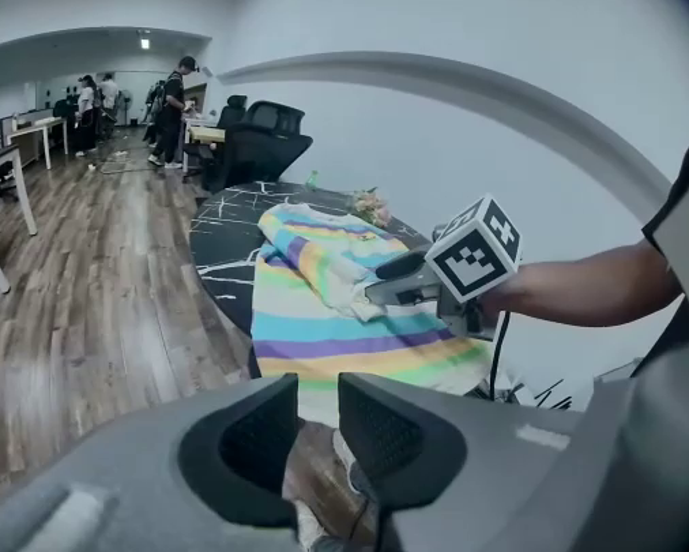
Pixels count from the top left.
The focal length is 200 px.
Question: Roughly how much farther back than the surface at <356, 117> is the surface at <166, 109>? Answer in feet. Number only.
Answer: 1.7

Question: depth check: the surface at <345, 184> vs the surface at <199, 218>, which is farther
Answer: surface at <345, 184>

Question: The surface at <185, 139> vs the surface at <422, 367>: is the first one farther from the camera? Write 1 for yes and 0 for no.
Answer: 1

